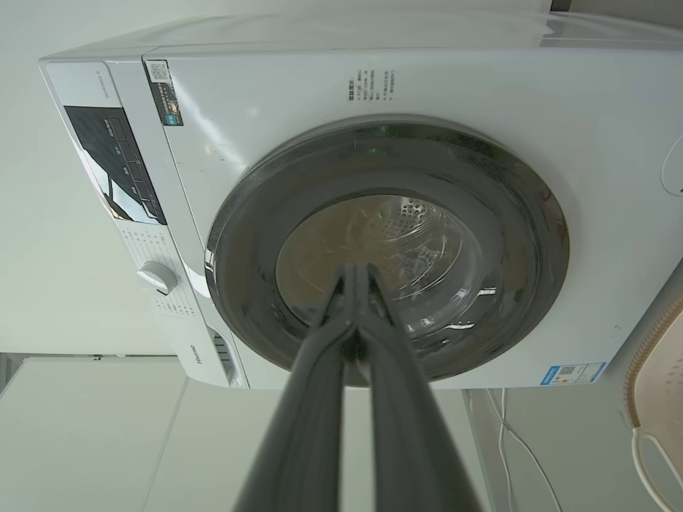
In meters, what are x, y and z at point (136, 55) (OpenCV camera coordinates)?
(-0.203, -0.199, 0.349)

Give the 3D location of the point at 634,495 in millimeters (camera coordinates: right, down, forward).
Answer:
(556, 456, 633)

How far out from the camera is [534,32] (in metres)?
0.392

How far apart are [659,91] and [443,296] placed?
15.41 inches

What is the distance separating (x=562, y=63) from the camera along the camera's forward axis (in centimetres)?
33.9

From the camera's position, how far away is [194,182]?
1.423ft

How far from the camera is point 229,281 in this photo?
0.487m

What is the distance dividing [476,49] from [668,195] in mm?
328

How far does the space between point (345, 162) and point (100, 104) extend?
28.2 centimetres

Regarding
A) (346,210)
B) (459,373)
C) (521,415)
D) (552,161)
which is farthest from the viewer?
(521,415)

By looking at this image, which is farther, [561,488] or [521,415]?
[521,415]

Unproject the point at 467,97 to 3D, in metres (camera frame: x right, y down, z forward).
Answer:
(0.130, -0.164, 0.361)

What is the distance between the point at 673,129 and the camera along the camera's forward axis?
37.8cm

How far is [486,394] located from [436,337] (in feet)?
3.307

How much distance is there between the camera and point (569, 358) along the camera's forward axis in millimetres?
649

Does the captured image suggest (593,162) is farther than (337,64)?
Yes

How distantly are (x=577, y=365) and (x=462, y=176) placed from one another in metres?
0.521

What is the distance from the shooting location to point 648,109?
365mm

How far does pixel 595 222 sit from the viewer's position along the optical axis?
18.03 inches

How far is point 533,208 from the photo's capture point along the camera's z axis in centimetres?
40.2

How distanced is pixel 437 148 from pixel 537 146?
12.9 cm

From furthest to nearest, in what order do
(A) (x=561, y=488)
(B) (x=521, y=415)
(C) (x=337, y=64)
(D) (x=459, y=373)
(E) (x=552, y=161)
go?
(B) (x=521, y=415) → (A) (x=561, y=488) → (D) (x=459, y=373) → (E) (x=552, y=161) → (C) (x=337, y=64)

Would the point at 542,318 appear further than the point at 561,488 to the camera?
No
